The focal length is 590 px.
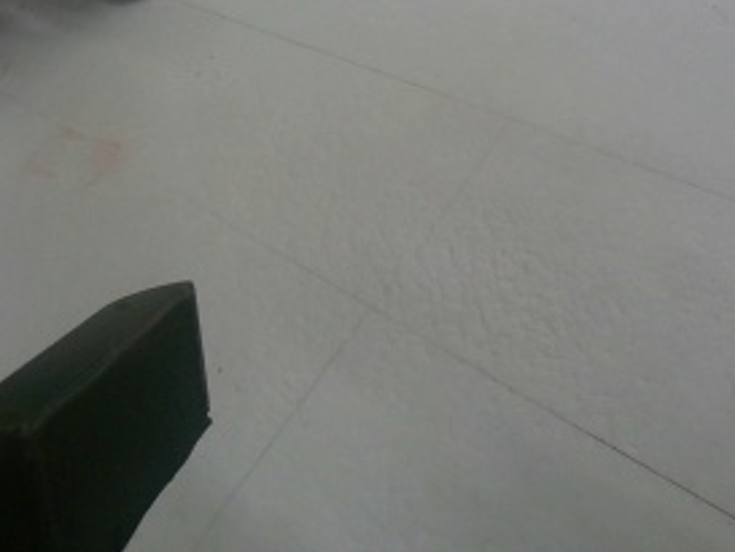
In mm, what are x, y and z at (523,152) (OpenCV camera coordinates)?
(59, -47, 214)

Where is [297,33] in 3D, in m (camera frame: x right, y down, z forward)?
(-0.032, -0.116, 0.282)

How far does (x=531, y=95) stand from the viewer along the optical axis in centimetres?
22.6

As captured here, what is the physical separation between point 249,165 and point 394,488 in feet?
0.473

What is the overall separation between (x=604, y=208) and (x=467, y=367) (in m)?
0.073

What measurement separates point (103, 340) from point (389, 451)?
116mm

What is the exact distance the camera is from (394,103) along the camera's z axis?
0.244m

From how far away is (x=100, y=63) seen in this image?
31.2cm

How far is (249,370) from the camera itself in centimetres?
20.3

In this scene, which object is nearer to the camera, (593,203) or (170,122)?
(593,203)

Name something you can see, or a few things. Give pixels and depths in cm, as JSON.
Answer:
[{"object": "faint pink stain", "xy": [74, 152], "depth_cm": 28.3}]

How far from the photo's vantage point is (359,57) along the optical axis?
0.862 ft

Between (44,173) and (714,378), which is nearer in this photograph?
(714,378)

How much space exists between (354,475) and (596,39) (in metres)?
0.193

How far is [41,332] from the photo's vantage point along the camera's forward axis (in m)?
0.237

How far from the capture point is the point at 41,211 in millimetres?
270

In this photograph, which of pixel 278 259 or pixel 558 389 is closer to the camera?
pixel 558 389

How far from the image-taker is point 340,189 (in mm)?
230
